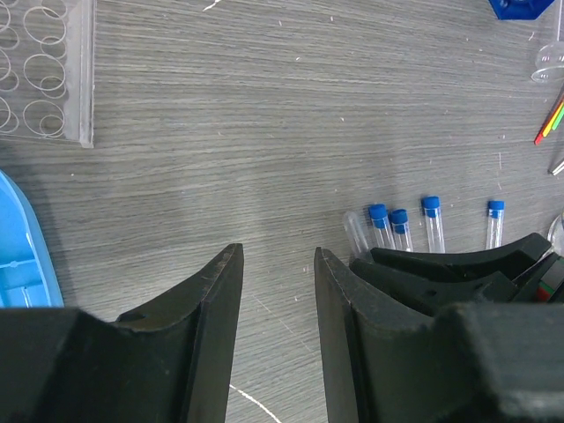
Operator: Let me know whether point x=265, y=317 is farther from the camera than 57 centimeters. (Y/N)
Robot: N
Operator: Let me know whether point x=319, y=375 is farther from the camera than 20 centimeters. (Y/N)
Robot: Y
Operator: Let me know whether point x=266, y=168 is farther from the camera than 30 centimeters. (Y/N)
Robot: N
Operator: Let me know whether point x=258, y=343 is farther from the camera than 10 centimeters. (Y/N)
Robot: Y
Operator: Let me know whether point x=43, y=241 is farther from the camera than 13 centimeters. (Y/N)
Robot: Y
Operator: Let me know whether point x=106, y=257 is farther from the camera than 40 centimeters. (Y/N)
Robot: N
